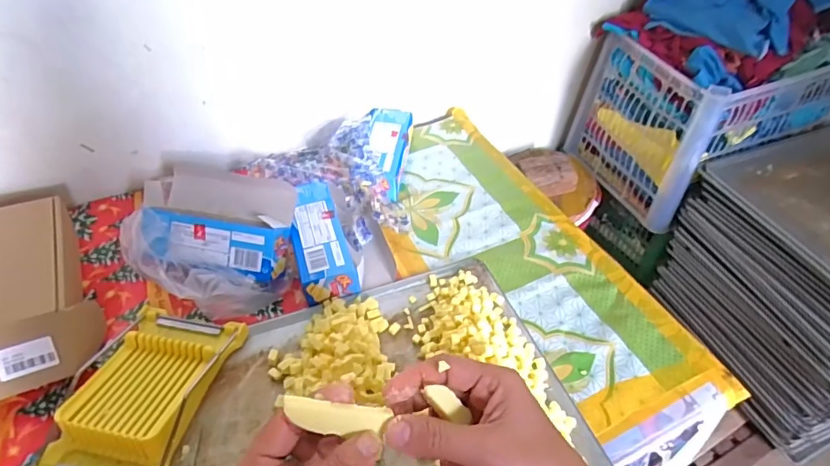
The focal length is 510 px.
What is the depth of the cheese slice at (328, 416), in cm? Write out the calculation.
Edges: (276, 404), (392, 418)
Real size ≈ 6.8 cm
Size in the image = √((392 - 276)² + (418 - 404)²) = 117 px
Distance from the camera = focal length · real size / size in the image = 510 · 6.8 / 117 = 29.6 cm
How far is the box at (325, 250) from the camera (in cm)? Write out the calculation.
Edges: (305, 183), (335, 297)
Real size ≈ 15.1 cm
Size in the image = √((335 - 305)² + (297 - 183)²) = 118 px
Distance from the camera = focal length · real size / size in the image = 510 · 15.1 / 118 = 65.3 cm
